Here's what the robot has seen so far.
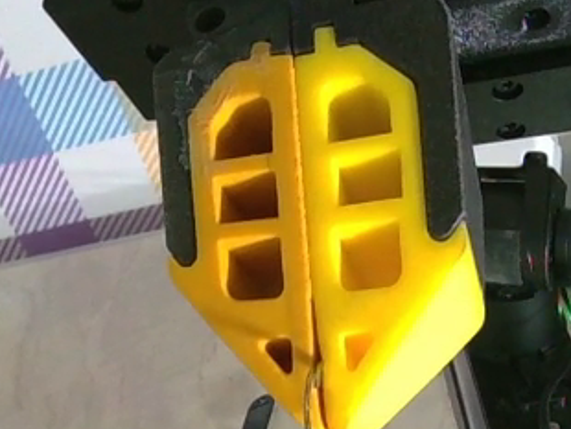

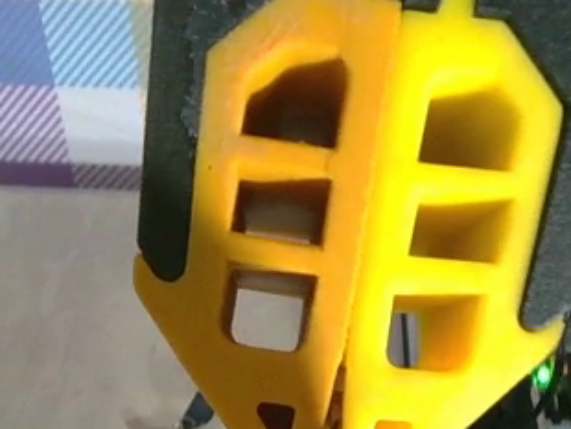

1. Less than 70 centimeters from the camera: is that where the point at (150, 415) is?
Yes
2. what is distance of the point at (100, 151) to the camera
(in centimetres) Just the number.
79.5
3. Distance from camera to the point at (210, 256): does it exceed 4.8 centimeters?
Yes
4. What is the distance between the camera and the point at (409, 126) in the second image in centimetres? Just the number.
8.1
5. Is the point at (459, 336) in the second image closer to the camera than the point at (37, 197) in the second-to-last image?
Yes
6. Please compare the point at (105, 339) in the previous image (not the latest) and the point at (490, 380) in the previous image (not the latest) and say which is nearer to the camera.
point at (490, 380) in the previous image (not the latest)
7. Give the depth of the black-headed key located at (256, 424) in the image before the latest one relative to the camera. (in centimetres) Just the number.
49.4
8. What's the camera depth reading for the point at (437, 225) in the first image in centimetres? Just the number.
10.9
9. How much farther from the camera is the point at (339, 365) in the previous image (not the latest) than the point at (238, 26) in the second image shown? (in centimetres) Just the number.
3.1
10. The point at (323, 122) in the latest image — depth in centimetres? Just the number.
8.8
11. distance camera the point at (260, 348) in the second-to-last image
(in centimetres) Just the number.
11.4
